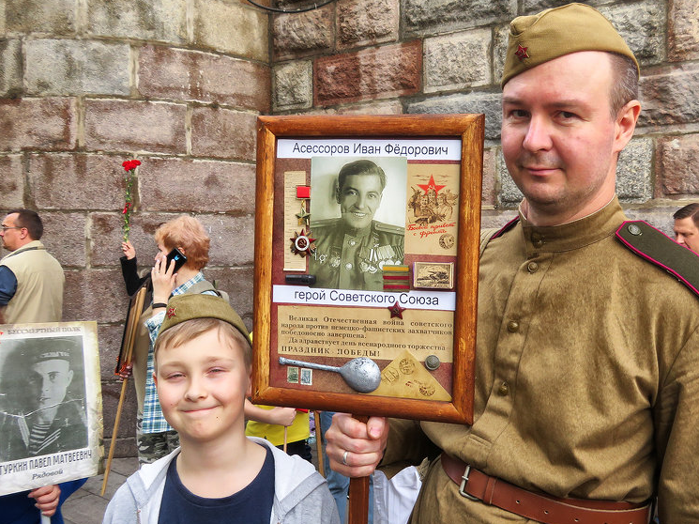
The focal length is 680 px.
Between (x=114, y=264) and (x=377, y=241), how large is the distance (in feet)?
14.8

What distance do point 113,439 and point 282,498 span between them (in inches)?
132

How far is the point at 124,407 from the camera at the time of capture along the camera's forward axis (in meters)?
5.36

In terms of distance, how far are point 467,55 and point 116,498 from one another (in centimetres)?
371

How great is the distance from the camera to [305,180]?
4.67 feet

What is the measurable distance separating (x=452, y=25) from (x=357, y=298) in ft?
12.2

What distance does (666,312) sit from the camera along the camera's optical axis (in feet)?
4.32

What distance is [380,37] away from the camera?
5.05 m

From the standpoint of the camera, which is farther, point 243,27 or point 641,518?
point 243,27

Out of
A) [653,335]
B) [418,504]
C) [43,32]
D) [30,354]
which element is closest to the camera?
[653,335]

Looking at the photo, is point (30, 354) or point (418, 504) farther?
point (30, 354)

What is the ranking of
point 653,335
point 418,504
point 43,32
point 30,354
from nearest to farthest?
point 653,335, point 418,504, point 30,354, point 43,32

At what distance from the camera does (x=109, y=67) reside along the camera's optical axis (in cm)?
534

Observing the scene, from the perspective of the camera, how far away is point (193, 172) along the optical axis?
5.59m

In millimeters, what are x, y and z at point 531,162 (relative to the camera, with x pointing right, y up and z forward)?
(374, 203, 1371)

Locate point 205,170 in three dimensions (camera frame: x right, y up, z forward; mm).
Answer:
(-1163, 739, 5631)

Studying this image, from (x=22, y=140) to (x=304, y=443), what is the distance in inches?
134

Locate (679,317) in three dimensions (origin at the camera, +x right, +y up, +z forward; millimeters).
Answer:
(658, -111, 1301)

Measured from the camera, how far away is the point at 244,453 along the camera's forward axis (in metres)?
1.77

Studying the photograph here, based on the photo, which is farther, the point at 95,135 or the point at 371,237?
the point at 95,135

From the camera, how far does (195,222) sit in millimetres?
4115

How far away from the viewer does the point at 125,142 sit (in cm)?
540

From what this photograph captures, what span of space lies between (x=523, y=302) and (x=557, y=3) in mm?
3361
